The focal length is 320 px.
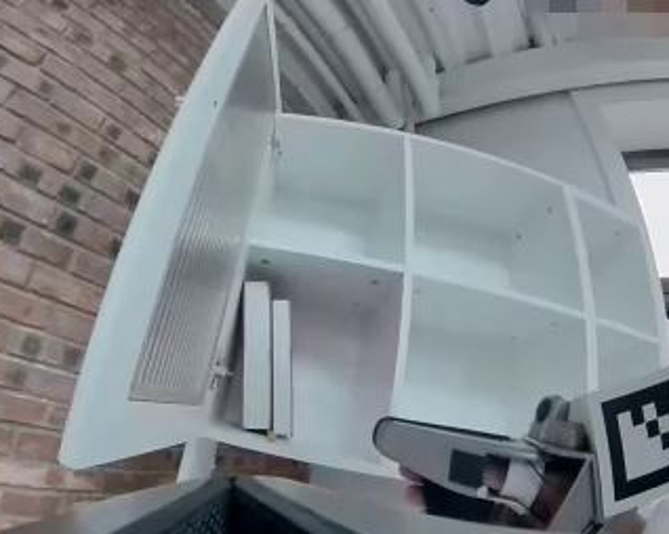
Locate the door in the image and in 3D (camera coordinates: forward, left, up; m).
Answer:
(198, 263), at (0.310, 0.139, 0.006)

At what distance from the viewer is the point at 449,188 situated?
31.46 inches

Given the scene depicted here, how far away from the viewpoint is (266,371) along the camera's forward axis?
1.642 feet

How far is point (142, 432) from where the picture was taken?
21.0 centimetres

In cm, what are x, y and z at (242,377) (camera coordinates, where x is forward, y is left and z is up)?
(50.2, 15.1, -18.9)

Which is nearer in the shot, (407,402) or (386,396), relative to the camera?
(386,396)

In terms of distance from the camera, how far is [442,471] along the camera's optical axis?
0.18m

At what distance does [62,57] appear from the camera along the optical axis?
0.46m

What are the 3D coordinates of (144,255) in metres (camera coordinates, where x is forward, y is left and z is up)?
(0.196, 0.131, 0.012)

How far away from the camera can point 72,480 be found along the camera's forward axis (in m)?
0.37

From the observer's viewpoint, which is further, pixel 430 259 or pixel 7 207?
pixel 430 259

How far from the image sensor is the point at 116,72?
0.57 meters

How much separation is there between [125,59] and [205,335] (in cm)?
71.8

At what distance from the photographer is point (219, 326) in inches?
16.55

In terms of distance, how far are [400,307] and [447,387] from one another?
0.33 meters

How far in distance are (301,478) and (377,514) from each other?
117.6cm

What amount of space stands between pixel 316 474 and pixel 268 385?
32.54 inches

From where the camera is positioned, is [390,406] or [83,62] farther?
[83,62]
